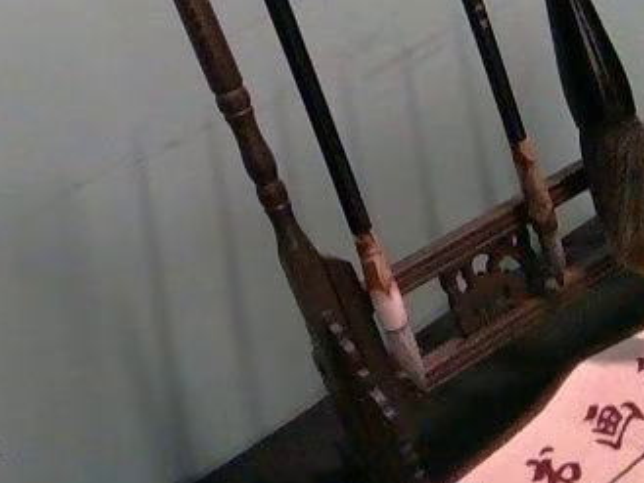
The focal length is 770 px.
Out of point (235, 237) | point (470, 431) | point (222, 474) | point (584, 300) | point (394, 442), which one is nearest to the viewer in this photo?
point (394, 442)

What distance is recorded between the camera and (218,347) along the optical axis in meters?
0.423

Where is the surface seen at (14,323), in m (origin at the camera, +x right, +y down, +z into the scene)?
(-0.152, 0.041, 0.374)

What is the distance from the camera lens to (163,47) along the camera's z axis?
376 mm

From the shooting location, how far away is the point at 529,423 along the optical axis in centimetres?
29.1

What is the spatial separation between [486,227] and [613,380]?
0.231 ft

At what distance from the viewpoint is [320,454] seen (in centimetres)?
36.8

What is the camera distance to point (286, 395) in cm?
44.5

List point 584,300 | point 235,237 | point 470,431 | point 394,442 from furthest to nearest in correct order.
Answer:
1. point 235,237
2. point 584,300
3. point 470,431
4. point 394,442

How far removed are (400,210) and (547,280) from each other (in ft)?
0.444

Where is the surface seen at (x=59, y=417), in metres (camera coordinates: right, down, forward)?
(-0.135, 0.090, 0.395)

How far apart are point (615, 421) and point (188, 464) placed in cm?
23.3

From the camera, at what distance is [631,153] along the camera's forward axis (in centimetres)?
30.9

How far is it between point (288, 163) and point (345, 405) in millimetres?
169

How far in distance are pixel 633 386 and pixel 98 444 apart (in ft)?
0.847

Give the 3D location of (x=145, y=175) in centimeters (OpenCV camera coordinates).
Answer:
(-9.0, -3.4, 38.7)

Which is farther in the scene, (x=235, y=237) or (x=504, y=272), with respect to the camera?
(x=235, y=237)

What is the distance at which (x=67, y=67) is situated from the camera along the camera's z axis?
35.7 centimetres

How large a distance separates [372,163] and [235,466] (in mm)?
176

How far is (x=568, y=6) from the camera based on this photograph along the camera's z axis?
30.2cm

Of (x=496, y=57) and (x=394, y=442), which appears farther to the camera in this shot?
(x=496, y=57)

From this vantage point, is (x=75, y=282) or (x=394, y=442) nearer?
(x=394, y=442)

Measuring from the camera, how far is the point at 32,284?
374mm
